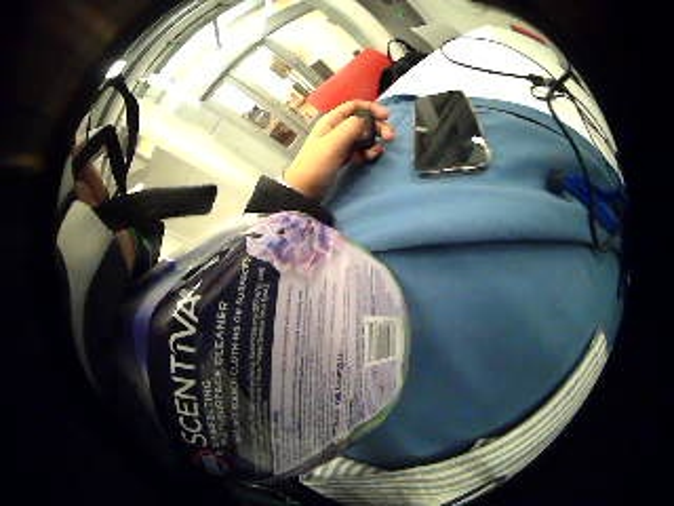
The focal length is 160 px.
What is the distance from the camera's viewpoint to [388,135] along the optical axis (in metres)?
0.202

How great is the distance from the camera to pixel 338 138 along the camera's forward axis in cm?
18.7

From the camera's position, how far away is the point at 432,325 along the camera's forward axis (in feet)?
0.299

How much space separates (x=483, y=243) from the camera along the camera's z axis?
87 mm
